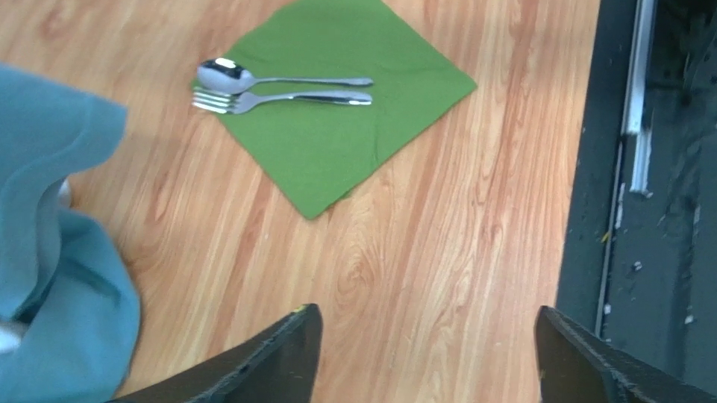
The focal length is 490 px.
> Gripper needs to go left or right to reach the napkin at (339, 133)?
I'm going with left.
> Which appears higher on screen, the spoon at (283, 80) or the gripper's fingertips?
In the picture, the spoon at (283, 80) appears higher than the gripper's fingertips.
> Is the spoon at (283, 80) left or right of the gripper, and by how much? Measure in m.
I'd say 0.143 m left.
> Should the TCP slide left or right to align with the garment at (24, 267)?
The answer is left.
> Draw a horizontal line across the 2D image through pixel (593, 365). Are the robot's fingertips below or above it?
In the 2D image, the robot's fingertips are above pixel (593, 365).
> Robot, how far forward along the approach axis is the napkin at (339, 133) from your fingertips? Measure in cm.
The napkin at (339, 133) is 28.9 cm ahead.
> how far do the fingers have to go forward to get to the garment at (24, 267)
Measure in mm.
Estimated 112 mm.
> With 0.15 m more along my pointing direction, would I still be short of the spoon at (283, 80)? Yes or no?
yes
